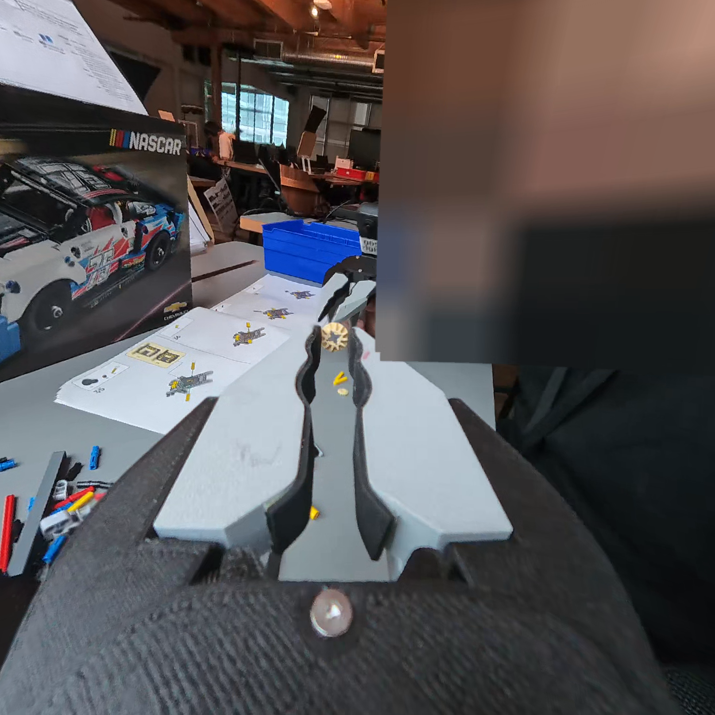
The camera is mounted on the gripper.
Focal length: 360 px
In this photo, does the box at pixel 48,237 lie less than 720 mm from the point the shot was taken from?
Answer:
yes
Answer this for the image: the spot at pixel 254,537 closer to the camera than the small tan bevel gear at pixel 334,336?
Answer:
yes
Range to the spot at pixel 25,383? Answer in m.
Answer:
Approximately 0.344 m.
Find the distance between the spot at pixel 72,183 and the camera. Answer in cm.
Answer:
Around 34.8 cm.
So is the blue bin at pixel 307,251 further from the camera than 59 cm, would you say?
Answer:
yes
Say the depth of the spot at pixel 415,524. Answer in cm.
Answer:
Somewhere near 6.6 cm.
